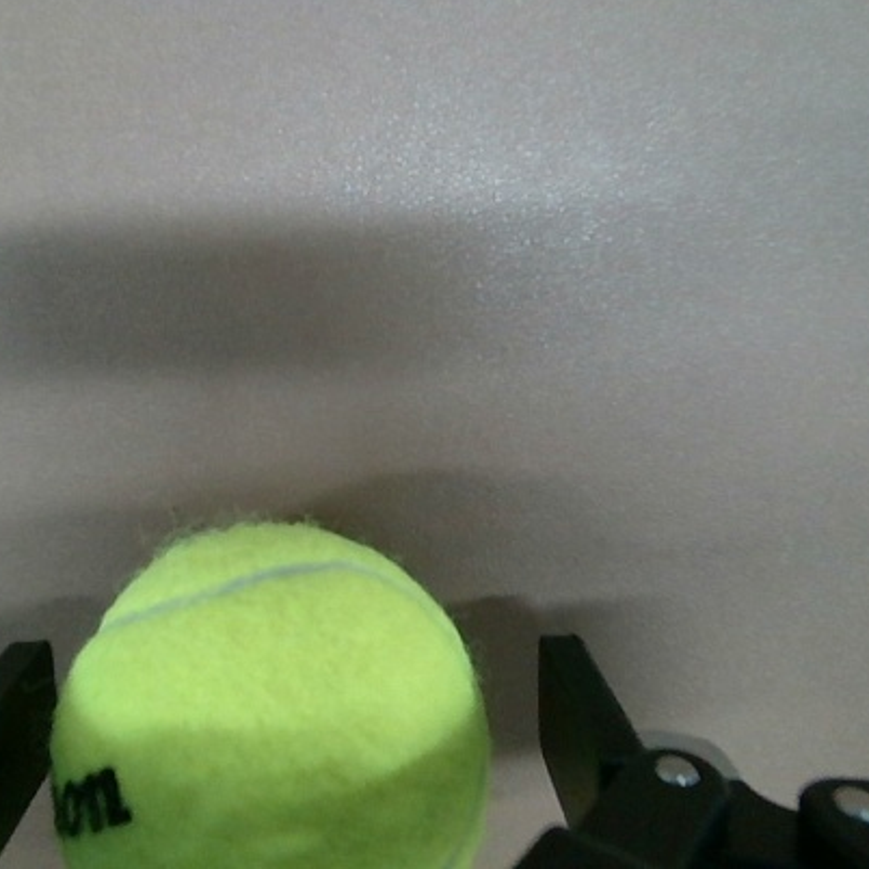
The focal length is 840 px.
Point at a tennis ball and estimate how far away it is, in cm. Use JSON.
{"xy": [269, 707], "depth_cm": 10.8}
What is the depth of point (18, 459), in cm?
16.1
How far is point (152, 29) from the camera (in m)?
0.152
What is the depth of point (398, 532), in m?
0.163
